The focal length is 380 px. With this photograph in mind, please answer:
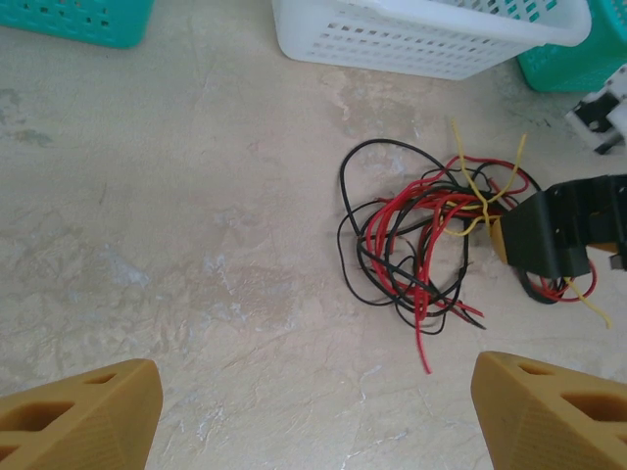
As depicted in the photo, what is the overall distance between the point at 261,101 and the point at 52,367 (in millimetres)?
222

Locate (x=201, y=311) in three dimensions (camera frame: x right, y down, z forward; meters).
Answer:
(-0.067, 0.049, 0.238)

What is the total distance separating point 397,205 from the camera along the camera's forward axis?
0.934 ft

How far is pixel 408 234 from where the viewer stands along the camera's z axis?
1.012 ft

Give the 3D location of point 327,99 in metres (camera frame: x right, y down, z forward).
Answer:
(0.015, -0.111, 0.319)

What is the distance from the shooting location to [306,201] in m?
0.28

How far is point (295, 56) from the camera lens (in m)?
0.31

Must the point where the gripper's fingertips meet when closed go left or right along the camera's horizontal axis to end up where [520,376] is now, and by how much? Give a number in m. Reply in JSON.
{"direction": "right", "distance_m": 0.041}

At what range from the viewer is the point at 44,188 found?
0.23 m

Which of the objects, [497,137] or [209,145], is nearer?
[209,145]

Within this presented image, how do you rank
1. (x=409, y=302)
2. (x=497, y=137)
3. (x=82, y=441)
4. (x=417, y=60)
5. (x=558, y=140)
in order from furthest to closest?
(x=558, y=140), (x=497, y=137), (x=417, y=60), (x=409, y=302), (x=82, y=441)

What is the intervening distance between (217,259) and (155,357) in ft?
0.23

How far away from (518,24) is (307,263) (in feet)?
0.73

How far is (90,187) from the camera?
0.772 feet

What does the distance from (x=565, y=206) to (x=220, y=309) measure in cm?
23.5

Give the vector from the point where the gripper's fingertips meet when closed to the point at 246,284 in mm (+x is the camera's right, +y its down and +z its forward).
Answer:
(-42, 0, 158)

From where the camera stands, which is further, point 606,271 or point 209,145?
point 606,271

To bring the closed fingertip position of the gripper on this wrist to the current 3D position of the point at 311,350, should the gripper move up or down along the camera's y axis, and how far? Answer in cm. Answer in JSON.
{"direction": "down", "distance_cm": 4.4}

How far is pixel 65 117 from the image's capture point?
0.793 feet

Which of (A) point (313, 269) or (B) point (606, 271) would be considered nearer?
(A) point (313, 269)

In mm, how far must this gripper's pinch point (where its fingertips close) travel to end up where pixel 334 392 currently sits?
175

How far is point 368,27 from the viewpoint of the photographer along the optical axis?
256mm

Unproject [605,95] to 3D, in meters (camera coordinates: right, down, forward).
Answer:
(0.204, -0.094, 0.260)

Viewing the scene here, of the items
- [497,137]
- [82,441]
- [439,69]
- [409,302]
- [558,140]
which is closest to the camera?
[82,441]

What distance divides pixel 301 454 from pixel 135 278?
0.15 metres

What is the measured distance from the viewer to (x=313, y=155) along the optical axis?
0.30m

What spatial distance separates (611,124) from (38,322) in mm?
378
